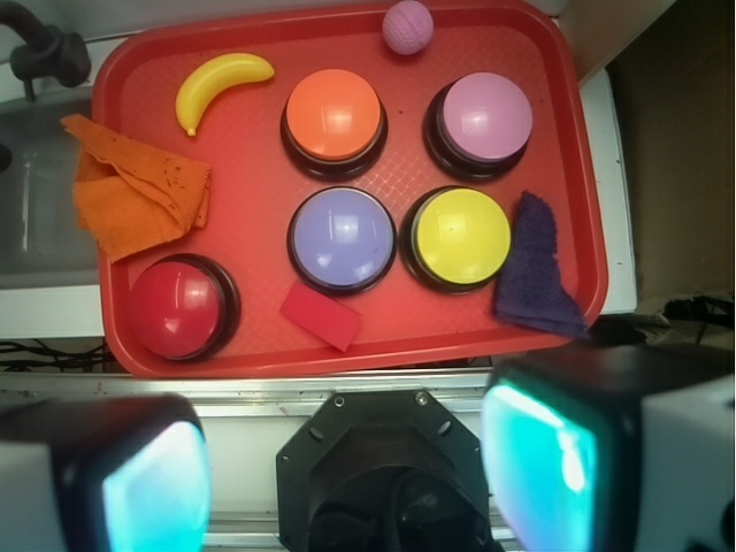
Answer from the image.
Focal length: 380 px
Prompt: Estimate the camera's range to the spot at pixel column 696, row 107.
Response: 250 mm from the camera.

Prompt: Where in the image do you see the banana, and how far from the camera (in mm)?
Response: column 220, row 86, 298 mm

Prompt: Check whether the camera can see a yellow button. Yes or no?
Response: yes

